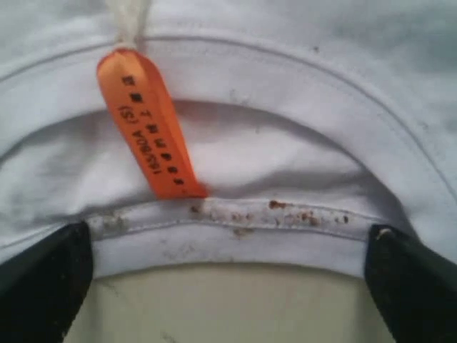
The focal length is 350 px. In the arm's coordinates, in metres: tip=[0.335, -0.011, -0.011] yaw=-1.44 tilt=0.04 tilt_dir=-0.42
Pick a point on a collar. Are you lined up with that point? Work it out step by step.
Collar: pixel (285, 244)
Spot straight below the gripper: (231, 249)
Error right in the picture ~ 0.018 m
Error up in the picture ~ 0.002 m
Picture right, in the arm's axes = (cos(yaw), sin(yaw)) = (cos(-1.44), sin(-1.44)) = (0.130, -0.991)
Picture up, in the arm's axes = (-sin(yaw), cos(yaw)) = (0.991, 0.130)
Move = error right * picture right + error up * picture up = 0.018 * (0.130, -0.991) + 0.002 * (0.991, 0.130) = (0.004, -0.018) m
New position = tip + move = (0.335, -0.011) + (0.004, -0.018) = (0.339, -0.029) m
Distance to move = sqrt(0.004**2 + (-0.018)**2) = 0.018 m
Lined up (within 0.02 m)? 0.018 < 0.02, so yes
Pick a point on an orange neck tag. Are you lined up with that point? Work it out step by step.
Orange neck tag: pixel (151, 136)
Spot straight below the gripper: (231, 249)
Error right in the picture ~ -0.023 m
Error up in the picture ~ 0.043 m
Picture right, in the arm's axes = (cos(yaw), sin(yaw)) = (cos(-1.44), sin(-1.44)) = (0.130, -0.991)
Picture up, in the arm's axes = (-sin(yaw), cos(yaw)) = (0.991, 0.130)
Move = error right * picture right + error up * picture up = -0.023 * (0.130, -0.991) + 0.043 * (0.991, 0.130) = (0.040, 0.028) m
New position = tip + move = (0.335, -0.011) + (0.040, 0.028) = (0.375, 0.017) m
Distance to move = sqrt(0.040**2 + 0.028**2) = 0.049 m
Lined up (within 0.02 m)? 0.049 >= 0.02, so no
